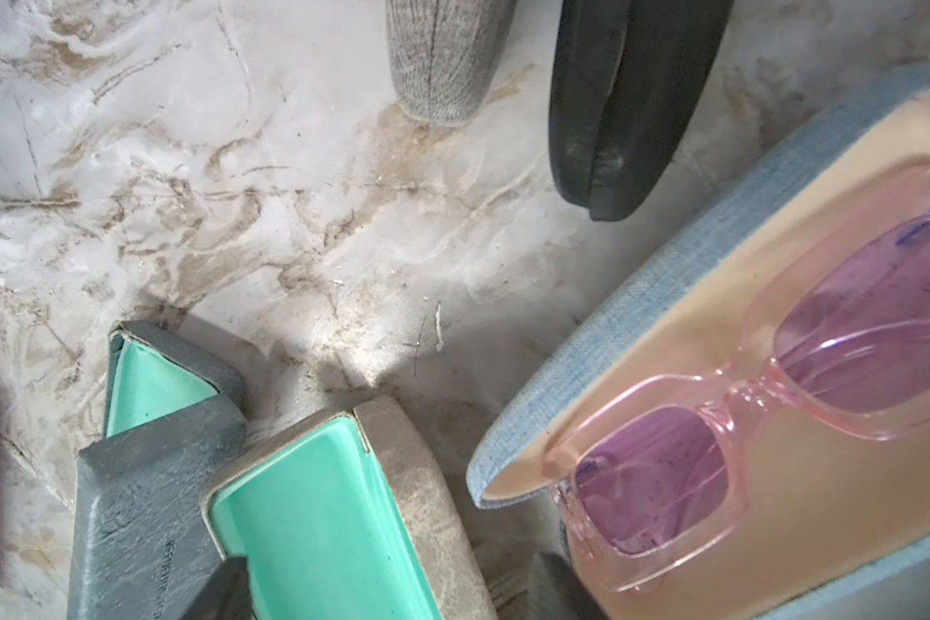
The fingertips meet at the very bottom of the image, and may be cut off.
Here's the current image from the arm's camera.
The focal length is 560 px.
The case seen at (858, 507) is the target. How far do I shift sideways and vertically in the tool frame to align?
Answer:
Move 0.11 m right and 0.02 m down.
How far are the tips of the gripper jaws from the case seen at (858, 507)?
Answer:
About 0.12 m straight-line.
